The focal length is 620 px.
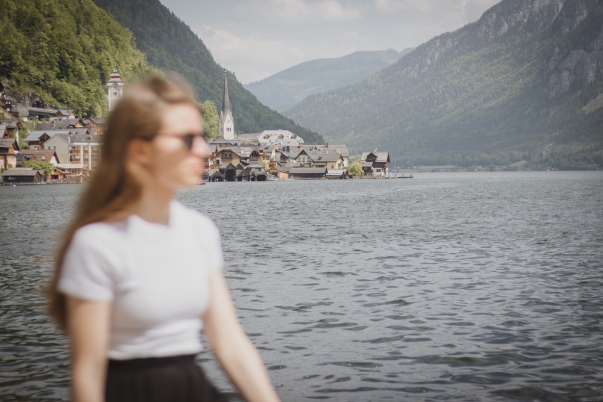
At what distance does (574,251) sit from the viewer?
966 inches

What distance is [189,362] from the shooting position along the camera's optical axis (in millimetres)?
2242

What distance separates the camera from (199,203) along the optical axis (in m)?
67.4

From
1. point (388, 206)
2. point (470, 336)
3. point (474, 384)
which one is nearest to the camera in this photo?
point (474, 384)

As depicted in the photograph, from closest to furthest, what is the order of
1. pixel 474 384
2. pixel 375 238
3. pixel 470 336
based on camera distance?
pixel 474 384 < pixel 470 336 < pixel 375 238

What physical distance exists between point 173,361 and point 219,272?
1.15 ft

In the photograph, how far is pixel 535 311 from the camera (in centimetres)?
1386

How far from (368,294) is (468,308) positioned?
2715 mm

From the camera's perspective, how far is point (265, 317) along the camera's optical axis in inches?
534

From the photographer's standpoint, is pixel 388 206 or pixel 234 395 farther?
pixel 388 206

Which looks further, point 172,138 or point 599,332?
point 599,332

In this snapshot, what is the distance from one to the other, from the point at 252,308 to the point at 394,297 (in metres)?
3.61

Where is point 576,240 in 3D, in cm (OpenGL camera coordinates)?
(1240, -180, -2816)

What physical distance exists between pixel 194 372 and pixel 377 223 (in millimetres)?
37208

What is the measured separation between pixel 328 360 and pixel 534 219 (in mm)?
34201

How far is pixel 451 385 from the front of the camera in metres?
9.27

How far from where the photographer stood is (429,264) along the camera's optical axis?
21.3 metres

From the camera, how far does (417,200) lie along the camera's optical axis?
229ft

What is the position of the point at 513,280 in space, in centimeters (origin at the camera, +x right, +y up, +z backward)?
(604, -227, -1777)

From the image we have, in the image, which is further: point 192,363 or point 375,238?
point 375,238

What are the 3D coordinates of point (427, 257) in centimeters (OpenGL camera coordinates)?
(468, -209, -2322)

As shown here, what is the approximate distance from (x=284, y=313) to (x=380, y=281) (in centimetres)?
474

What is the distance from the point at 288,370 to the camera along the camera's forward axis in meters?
10.1
